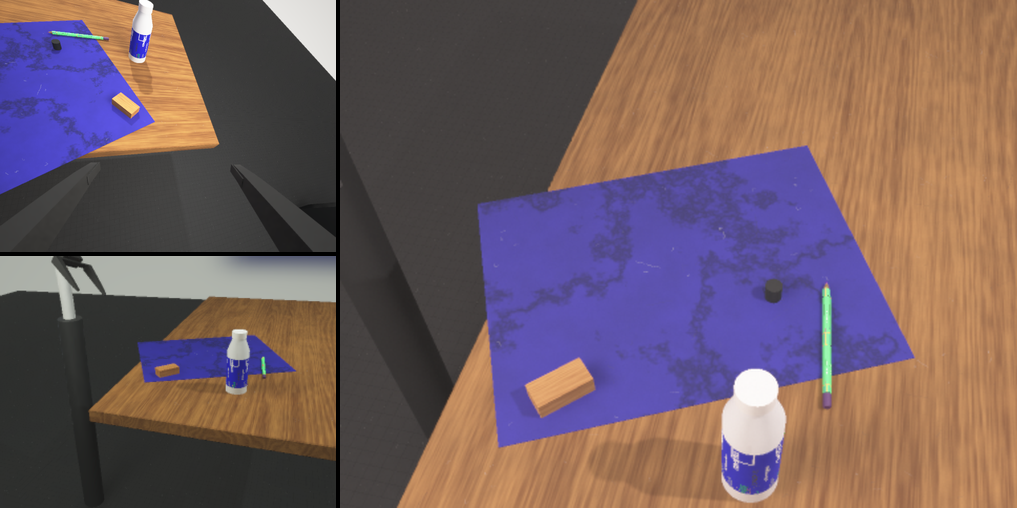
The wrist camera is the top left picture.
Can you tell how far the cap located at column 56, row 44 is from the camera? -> 355 millimeters.
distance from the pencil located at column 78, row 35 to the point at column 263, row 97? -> 2255 millimeters.
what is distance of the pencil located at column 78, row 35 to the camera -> 403 millimeters.
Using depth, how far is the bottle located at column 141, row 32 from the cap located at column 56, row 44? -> 193 millimeters.
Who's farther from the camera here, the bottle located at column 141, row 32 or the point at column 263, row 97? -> The point at column 263, row 97.
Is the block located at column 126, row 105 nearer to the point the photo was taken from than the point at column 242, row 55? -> Yes.
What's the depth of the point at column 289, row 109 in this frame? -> 2134 millimeters.
